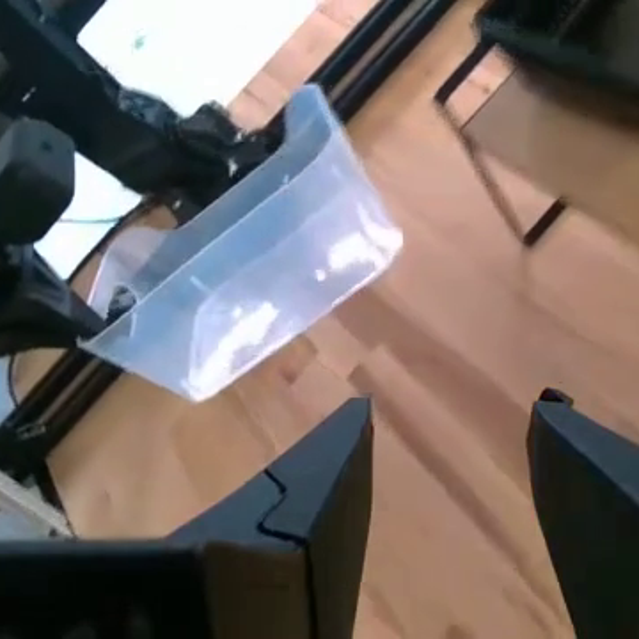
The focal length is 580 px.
### To drag the black basket at pixel (623, 52) toward the centre of the photo, which way should it be pulled, right or left?
left

### Suppose you stand behind the camera facing the same way. Which shoulder, left or right, is the black basket at pixel (623, 52) farther from?
left

